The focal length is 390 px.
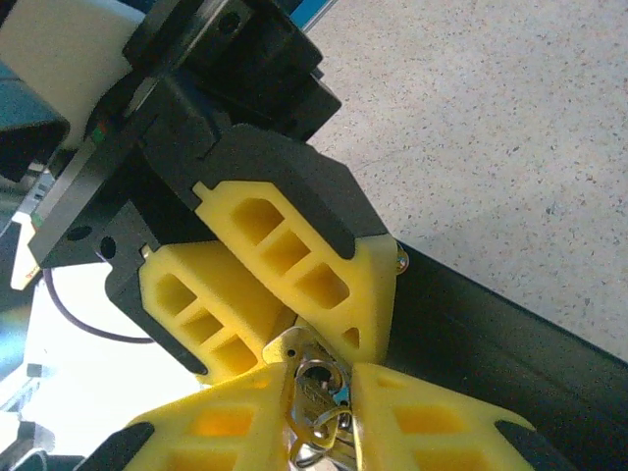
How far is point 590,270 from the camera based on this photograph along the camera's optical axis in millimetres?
261

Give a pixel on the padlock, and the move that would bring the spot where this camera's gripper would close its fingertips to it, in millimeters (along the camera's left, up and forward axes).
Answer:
(285, 345), offset (9, 7, 5)

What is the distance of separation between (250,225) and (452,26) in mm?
424

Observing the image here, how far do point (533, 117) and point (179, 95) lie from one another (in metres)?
0.33

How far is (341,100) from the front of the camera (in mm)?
480

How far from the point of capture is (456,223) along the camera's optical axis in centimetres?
33.2

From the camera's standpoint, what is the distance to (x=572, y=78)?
1.031 ft

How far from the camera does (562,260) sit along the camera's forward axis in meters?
0.27

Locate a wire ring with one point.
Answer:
[324, 432]

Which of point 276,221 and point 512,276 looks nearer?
point 276,221

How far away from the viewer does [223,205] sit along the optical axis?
0.09 meters

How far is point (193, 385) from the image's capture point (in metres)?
0.47

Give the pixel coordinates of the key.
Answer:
(329, 394)

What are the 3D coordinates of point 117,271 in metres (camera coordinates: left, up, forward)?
(0.055, -0.009, 0.107)

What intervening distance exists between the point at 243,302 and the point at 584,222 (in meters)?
0.27

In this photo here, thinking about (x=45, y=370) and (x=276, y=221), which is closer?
(x=276, y=221)

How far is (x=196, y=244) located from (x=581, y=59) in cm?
36.0

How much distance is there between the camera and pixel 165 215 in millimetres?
108

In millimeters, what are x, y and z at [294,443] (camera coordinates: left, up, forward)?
(5, -46, 86)

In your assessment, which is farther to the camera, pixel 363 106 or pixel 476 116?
pixel 363 106
